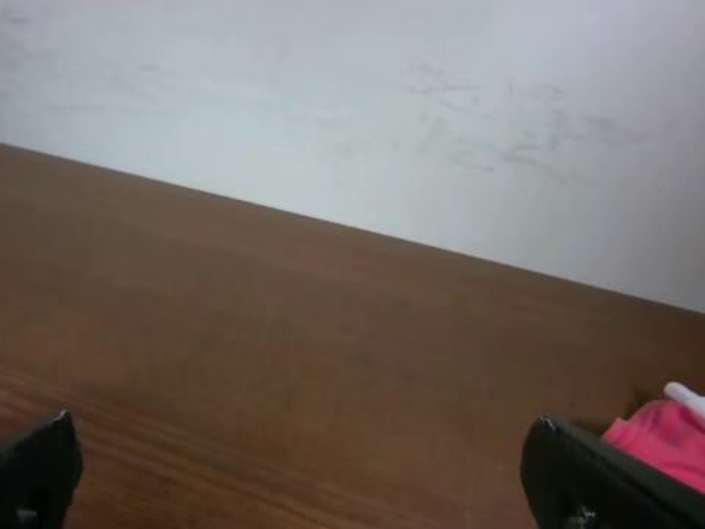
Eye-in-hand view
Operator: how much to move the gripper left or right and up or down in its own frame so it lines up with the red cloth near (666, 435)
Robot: 26.9 cm to the right, 19.1 cm down.
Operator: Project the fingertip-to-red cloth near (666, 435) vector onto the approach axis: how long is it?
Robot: 19.6 cm.
